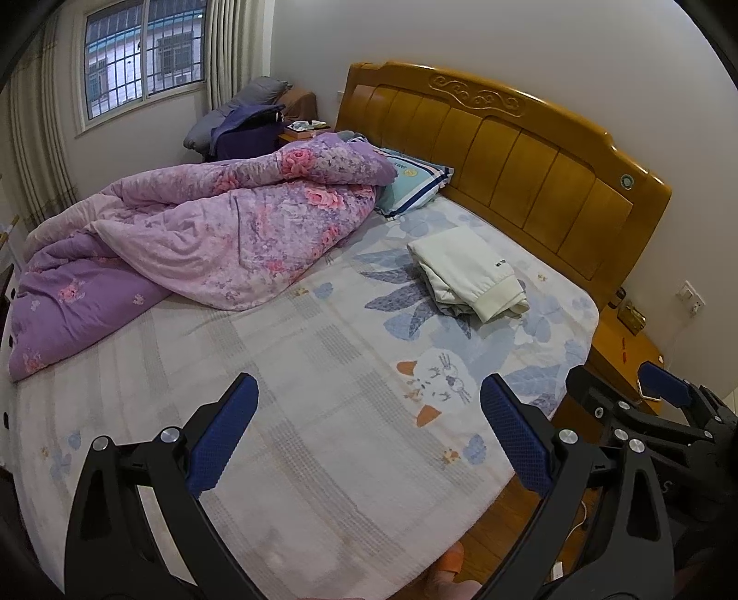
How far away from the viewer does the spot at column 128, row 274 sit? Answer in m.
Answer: 0.605 m
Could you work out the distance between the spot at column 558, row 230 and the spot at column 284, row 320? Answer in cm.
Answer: 98.8 cm
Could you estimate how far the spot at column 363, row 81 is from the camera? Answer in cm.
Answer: 129.7 cm
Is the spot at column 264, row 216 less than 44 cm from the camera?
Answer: no
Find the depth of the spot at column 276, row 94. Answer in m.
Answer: 1.855 m
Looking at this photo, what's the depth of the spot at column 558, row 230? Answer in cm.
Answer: 86.4 cm
